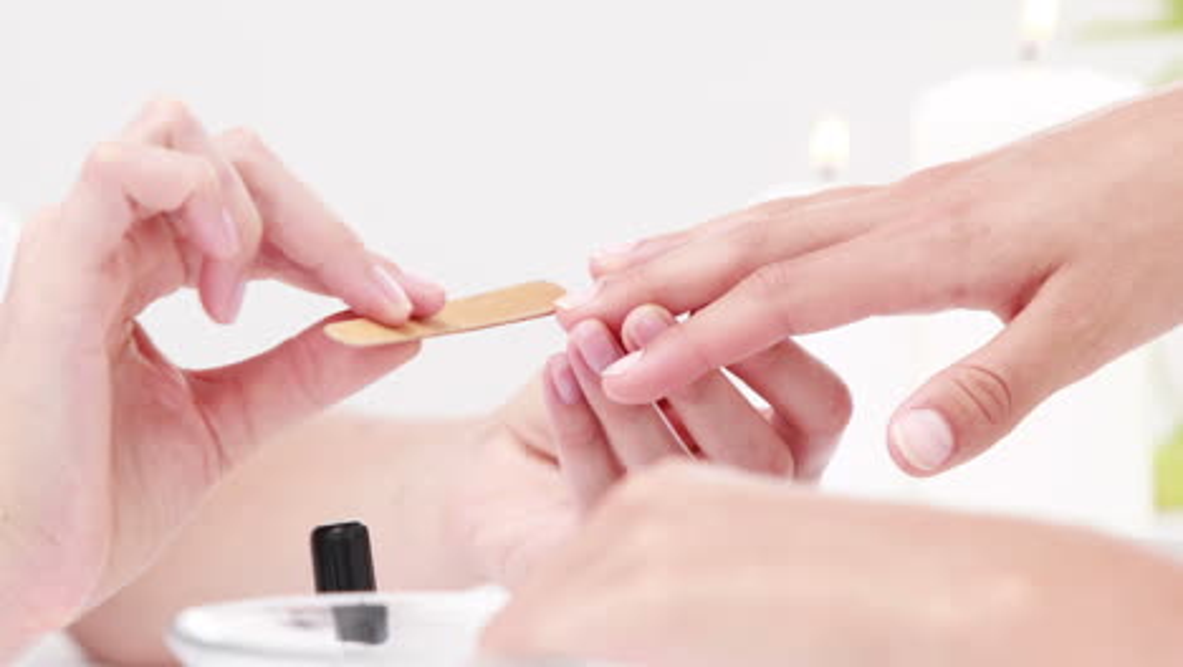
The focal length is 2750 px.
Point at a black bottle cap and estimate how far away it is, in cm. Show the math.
Pixel: (342, 559)
Opposite edges: (334, 524), (350, 592)
Apparent size = sqrt((350 - 334)^2 + (592 - 524)^2) = 70 px
Real size ≈ 2.0 cm
Distance = focal length * real size / apparent size = 2750 * 2.0 / 70 = 78.6 cm
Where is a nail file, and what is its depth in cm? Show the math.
Pixel: (456, 317)
Opposite edges: (329, 337), (564, 291)
Apparent size = sqrt((564 - 329)^2 + (337 - 291)^2) = 239 px
Real size ≈ 7.7 cm
Distance = focal length * real size / apparent size = 2750 * 7.7 / 239 = 88.6 cm
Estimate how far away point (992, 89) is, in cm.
122.3
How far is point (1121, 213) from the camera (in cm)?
82.0
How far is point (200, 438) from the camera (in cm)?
92.9
